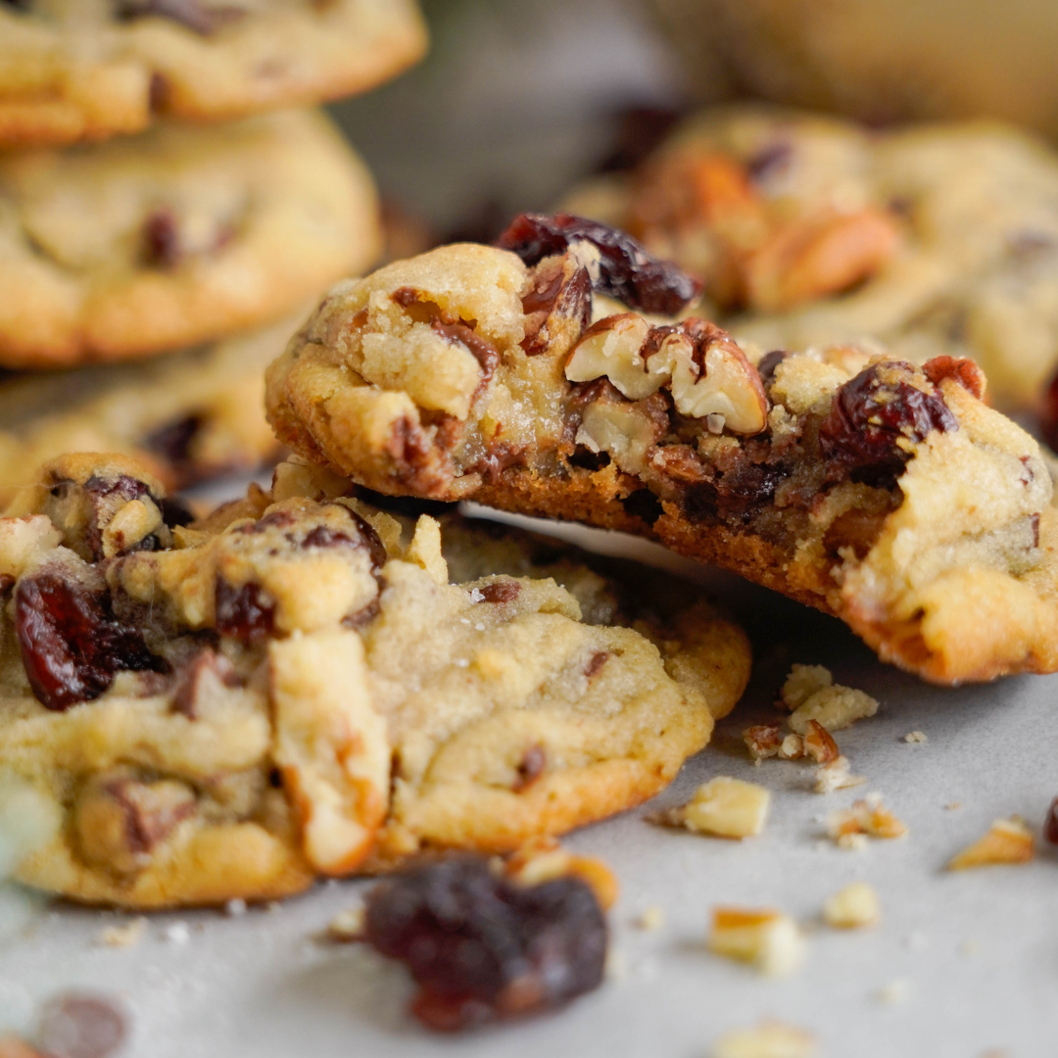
**Question:** Say whether the dried cranberry at pixel (487,940) is located less than 19 centimetres from the camera that shot this.
**Answer:** Yep.

**Question:** What's the depth of the nut fragment at pixel (560,865) in this frame, in centimeters? Number only.
**Answer:** 13.2

**Question:** What's the z-distance of the spot at (573,804) from the camera, in centimeters? Number only.
**Answer:** 13.9

**Question:** Range to the cookie crumb at pixel (723,809), in centimeters? Number only.
**Answer:** 14.2

